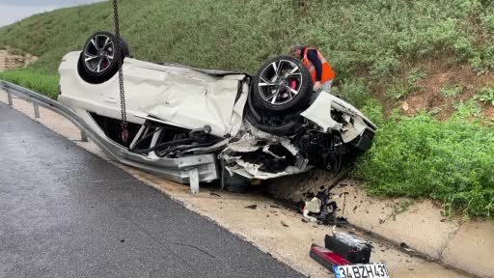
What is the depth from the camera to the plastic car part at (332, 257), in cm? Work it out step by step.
Edges: (312, 243), (343, 265)
Physical span across the line of sight ≈ 31.5 cm
Apparent span = √((343 − 312)² + (265 − 243)²) = 38 px
Focal length ≈ 460 px
Distance from the camera = focal length × physical span ÷ apparent span = 460 × 31.5 ÷ 38 = 381.3 cm
